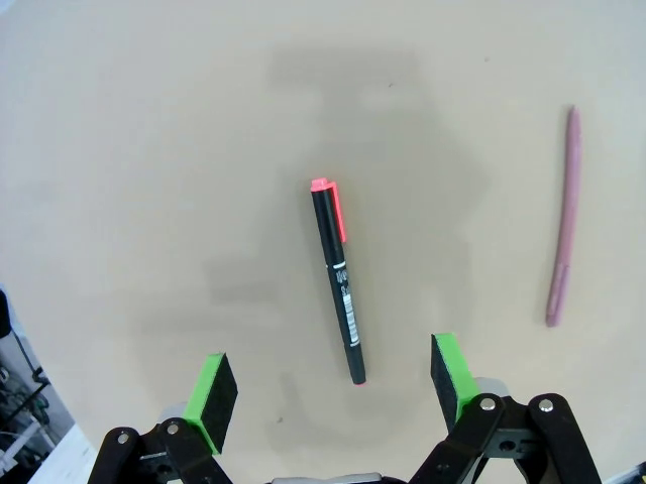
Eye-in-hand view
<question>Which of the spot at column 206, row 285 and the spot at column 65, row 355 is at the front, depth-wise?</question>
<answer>the spot at column 206, row 285</answer>
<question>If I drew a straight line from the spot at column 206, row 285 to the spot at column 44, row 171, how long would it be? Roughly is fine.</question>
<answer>approximately 15 cm</answer>
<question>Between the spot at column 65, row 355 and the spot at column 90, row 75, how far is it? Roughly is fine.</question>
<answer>approximately 24 cm</answer>
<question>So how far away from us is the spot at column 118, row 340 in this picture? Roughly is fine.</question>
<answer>approximately 25 cm</answer>
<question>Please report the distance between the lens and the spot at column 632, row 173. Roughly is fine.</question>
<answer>approximately 18 cm</answer>
